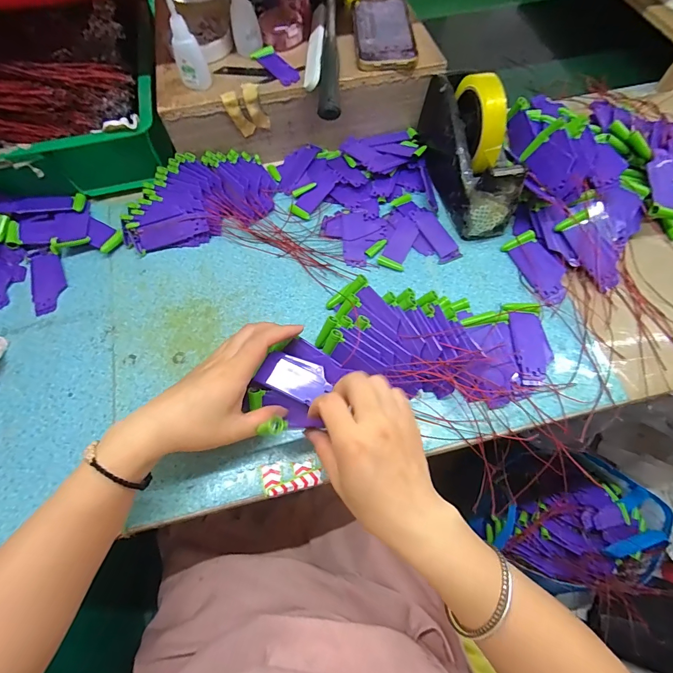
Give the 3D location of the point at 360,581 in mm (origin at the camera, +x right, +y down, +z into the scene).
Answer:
(27, 275, 406)

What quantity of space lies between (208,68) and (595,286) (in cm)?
50.0

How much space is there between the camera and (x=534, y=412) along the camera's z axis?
34.4cm

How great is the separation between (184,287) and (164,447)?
205 millimetres

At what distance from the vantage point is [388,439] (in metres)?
0.26

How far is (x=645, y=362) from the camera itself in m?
0.36

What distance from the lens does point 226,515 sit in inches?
19.81

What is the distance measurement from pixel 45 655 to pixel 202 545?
9.93 inches

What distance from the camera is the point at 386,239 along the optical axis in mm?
434

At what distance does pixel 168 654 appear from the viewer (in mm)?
391

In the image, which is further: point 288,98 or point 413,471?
point 288,98

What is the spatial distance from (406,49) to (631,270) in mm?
364

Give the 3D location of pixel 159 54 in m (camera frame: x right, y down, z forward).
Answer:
(-0.225, -0.359, 0.467)

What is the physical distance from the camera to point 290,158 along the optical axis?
0.49 metres

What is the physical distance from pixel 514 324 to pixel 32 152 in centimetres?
55.8

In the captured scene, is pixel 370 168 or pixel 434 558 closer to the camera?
pixel 434 558

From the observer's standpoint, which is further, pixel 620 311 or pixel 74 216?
pixel 74 216

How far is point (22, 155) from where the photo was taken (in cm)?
40.6

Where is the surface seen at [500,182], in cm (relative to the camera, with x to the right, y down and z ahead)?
(16.6, -15.6, 36.9)

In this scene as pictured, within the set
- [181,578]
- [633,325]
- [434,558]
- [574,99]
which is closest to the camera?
[434,558]

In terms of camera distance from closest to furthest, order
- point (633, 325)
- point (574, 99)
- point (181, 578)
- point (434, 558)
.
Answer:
1. point (434, 558)
2. point (633, 325)
3. point (181, 578)
4. point (574, 99)

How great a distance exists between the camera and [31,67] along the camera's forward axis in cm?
42.0

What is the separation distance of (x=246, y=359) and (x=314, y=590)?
11.38 inches
